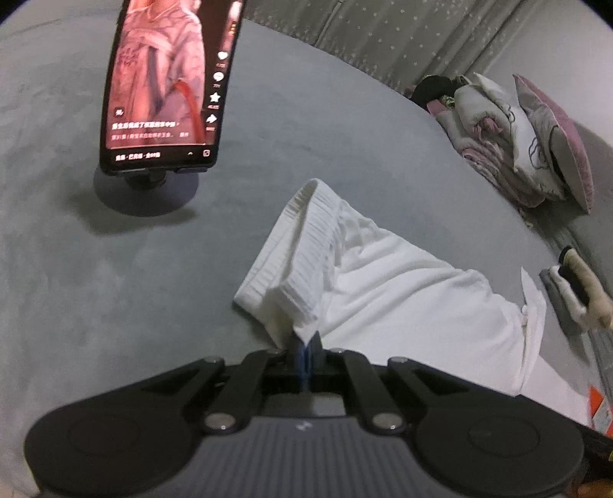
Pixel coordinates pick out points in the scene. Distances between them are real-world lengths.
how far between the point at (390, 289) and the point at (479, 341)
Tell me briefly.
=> Best guess: 12.9 centimetres.
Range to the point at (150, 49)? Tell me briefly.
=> Estimated at 10.1 centimetres.
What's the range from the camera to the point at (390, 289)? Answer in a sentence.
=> I'd estimate 21.5 centimetres.
